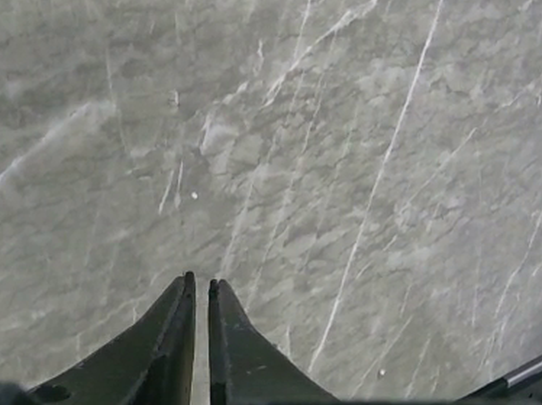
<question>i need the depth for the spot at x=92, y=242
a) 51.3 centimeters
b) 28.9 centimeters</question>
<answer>b) 28.9 centimeters</answer>
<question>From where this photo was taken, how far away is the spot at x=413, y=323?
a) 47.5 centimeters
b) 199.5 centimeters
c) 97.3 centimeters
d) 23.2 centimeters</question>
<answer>a) 47.5 centimeters</answer>
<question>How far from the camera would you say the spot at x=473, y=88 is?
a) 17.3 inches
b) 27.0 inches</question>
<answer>a) 17.3 inches</answer>
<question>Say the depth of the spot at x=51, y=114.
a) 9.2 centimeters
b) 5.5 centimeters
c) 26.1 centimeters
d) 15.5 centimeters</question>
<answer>c) 26.1 centimeters</answer>
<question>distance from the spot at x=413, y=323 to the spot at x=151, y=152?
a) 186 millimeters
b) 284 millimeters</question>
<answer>b) 284 millimeters</answer>
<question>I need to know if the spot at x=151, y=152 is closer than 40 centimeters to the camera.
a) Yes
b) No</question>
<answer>a) Yes</answer>
